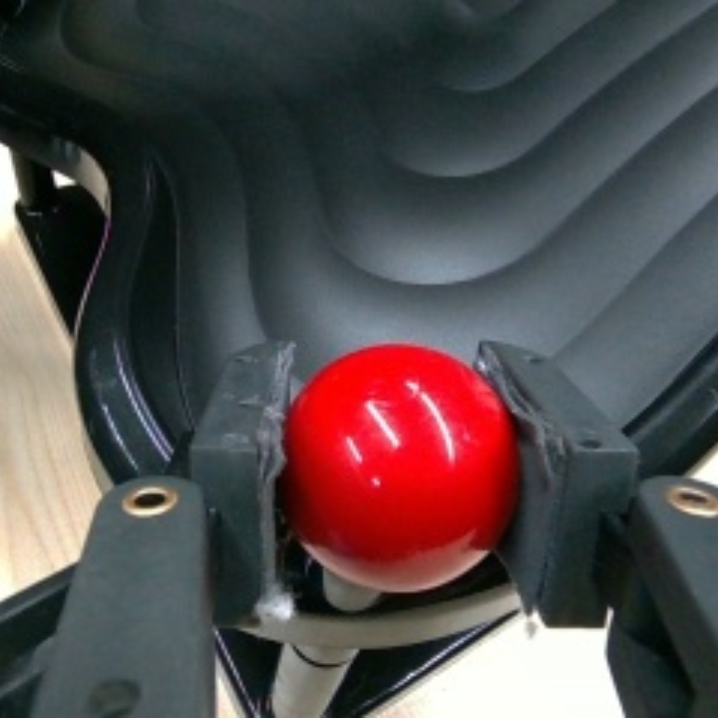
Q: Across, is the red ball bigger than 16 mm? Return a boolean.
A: true
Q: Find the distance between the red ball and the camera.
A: around 76 mm
